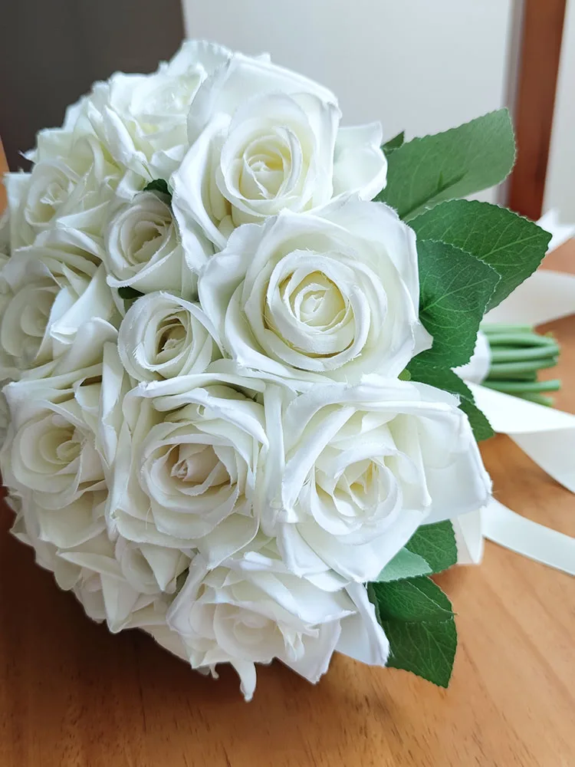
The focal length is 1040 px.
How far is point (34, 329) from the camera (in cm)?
40.1
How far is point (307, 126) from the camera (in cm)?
36.7
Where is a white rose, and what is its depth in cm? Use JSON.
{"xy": [364, 472], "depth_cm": 35.9}
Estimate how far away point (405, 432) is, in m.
0.36
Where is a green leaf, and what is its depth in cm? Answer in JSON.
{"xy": [487, 239], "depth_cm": 39.3}
